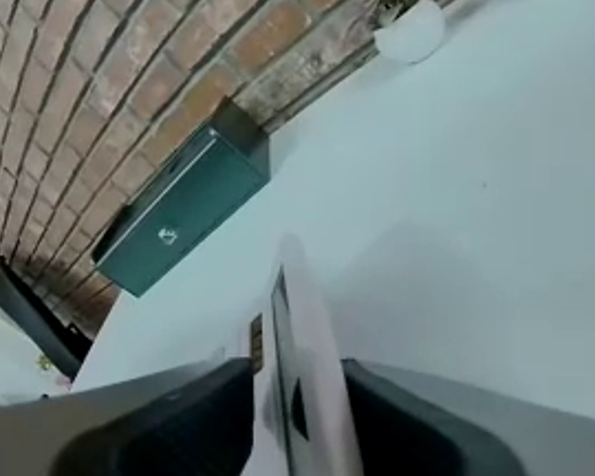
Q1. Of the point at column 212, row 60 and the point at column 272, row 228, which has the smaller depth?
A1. The point at column 272, row 228.

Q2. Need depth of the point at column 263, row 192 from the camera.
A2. 0.338 m.

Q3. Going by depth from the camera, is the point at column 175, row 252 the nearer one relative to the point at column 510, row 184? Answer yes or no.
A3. No.

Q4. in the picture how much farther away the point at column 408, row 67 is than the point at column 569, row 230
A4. 0.168 m.

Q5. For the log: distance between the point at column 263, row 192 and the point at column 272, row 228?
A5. 0.075 m.

